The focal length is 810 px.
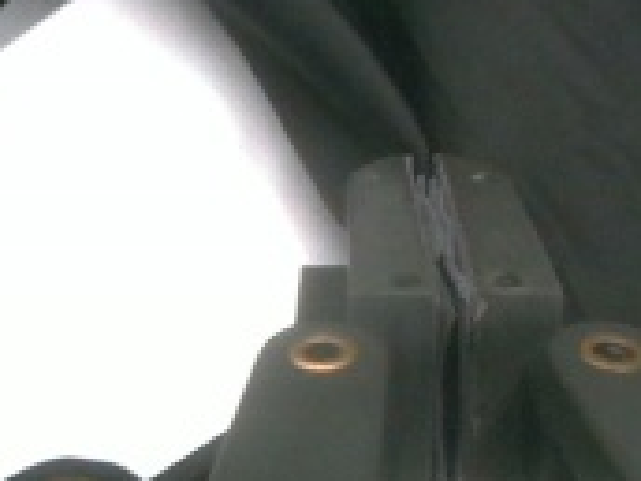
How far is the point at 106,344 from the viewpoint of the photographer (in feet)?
0.362

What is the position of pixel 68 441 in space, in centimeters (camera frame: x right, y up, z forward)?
(-3.1, -2.5, 10.4)

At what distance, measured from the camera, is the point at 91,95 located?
0.124m

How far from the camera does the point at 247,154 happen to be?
0.113 meters

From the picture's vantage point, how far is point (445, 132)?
0.130 metres

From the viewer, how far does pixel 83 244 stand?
11.4 cm

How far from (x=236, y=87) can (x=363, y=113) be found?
1.9cm

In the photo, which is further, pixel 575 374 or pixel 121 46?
pixel 121 46

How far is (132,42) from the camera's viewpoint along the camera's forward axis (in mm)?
127

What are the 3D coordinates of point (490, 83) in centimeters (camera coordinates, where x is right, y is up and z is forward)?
(3.0, 2.8, 14.0)

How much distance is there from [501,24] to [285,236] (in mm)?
64

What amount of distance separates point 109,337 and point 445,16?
80mm

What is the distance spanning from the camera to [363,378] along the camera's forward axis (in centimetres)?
6.8

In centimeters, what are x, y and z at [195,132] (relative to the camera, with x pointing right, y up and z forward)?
(-1.9, 1.7, 12.6)

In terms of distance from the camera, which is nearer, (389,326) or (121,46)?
(389,326)

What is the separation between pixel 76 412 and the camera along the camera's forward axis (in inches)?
4.16

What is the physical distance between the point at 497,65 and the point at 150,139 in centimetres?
6.3

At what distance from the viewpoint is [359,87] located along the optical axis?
11.6 centimetres

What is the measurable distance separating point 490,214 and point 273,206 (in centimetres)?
3.6

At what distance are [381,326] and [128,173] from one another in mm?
59
